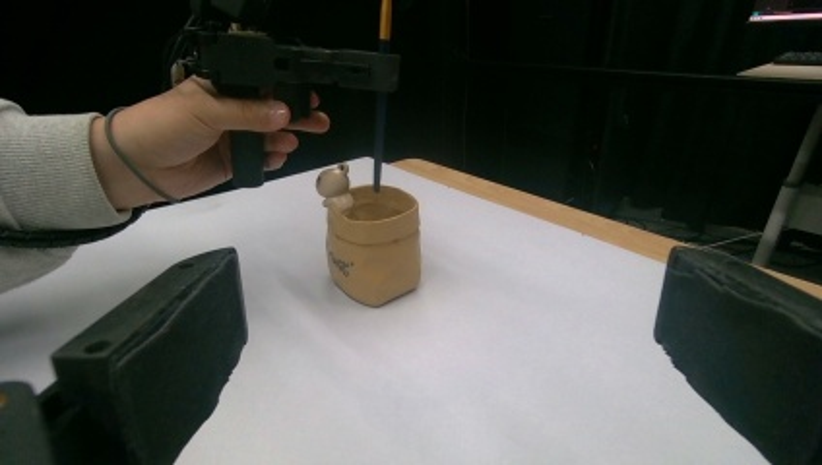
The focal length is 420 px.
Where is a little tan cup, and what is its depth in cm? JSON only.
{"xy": [375, 248], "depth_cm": 31.6}
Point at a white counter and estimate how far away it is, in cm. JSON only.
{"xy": [541, 328], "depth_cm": 31.3}
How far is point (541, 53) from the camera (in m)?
1.442
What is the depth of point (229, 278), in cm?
8.1
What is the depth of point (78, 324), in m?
0.324
